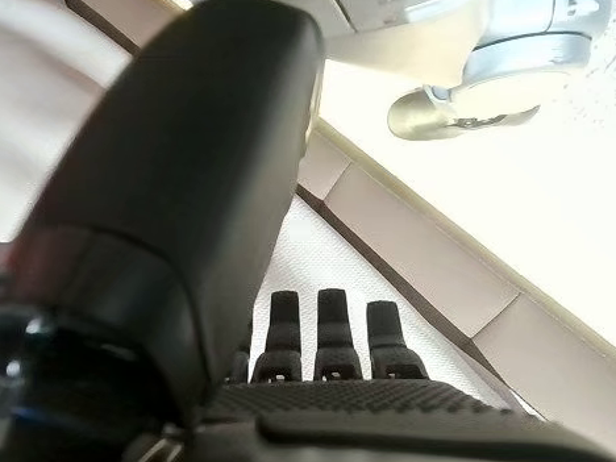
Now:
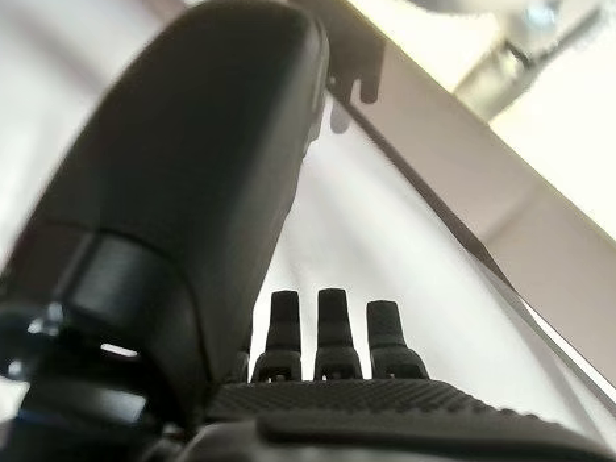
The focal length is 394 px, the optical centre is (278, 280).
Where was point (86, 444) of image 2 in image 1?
on the gripper
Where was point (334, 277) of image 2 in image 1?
hidden
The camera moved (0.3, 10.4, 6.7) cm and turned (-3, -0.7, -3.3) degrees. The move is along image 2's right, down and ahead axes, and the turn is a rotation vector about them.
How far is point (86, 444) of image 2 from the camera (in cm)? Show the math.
Same point in image 1: it moves with the camera, so can't triangulate
Depth by eye ≈ 5.5 cm
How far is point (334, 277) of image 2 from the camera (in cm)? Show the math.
Same point in image 1: hidden, so can't triangulate
Depth by eye ≈ 34.4 cm
